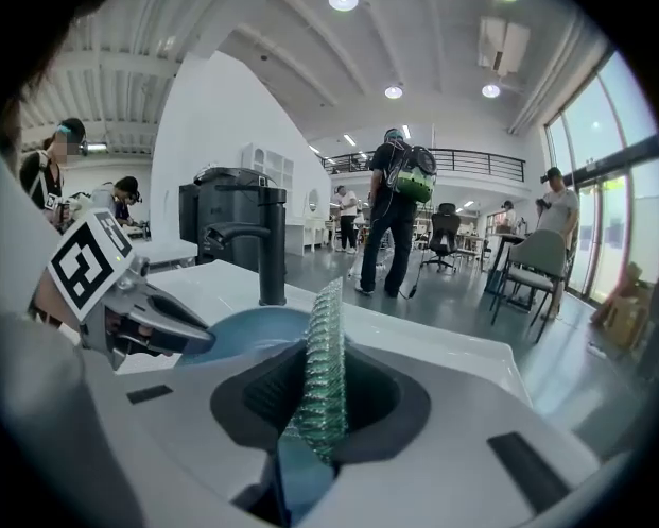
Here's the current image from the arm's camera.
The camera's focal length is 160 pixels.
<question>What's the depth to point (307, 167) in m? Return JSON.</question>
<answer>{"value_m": 3.51}</answer>
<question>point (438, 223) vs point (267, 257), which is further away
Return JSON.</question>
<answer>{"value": "point (438, 223)"}</answer>
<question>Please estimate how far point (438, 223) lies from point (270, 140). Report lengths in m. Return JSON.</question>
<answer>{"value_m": 3.44}</answer>
